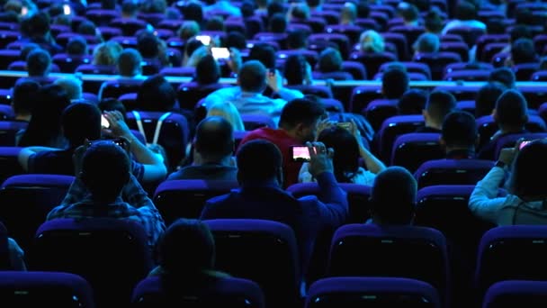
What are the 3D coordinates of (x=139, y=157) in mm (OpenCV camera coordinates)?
(-764, 18, 9271)

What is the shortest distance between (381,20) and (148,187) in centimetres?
1312

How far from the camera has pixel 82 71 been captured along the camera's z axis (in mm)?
14960

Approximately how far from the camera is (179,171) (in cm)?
868

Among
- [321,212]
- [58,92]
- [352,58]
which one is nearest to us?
[321,212]

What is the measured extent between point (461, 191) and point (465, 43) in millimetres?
11459

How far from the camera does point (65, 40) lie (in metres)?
18.5

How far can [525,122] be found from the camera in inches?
396

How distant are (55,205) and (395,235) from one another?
2173mm

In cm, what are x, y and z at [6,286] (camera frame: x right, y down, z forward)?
(-92, 46, 560)

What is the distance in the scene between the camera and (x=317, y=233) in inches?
294

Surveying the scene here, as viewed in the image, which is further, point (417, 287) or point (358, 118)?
point (358, 118)

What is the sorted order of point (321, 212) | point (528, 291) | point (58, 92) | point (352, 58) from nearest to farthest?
point (528, 291) < point (321, 212) < point (58, 92) < point (352, 58)

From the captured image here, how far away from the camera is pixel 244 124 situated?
11.3 meters

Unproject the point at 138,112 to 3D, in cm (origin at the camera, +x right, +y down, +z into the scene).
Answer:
(-94, -29, 1125)

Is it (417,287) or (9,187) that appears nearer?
(417,287)

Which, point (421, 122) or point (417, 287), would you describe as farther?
point (421, 122)

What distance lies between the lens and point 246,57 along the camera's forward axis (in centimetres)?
1645

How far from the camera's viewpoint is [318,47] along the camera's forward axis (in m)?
18.5

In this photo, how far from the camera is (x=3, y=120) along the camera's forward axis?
11358 millimetres

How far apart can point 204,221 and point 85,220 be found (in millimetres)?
492

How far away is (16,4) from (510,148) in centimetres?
1300

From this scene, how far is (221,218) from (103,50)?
789 cm
